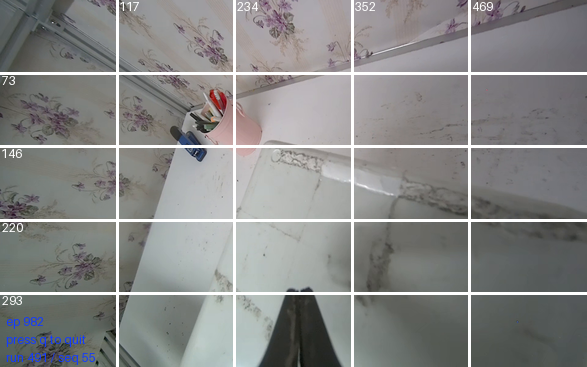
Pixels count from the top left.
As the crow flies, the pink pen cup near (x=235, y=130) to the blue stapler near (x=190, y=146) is 23 cm.
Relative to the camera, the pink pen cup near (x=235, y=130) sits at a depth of 46 cm.
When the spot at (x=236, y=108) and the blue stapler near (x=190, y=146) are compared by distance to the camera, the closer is the spot at (x=236, y=108).
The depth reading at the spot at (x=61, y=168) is 55 cm.
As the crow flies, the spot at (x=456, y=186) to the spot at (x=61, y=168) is 83 cm.
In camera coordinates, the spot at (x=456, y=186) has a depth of 10 cm.
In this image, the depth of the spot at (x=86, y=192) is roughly 59 cm.
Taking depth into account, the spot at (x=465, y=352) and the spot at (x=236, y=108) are 48 cm apart.
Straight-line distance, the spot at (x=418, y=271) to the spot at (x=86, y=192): 82 cm.
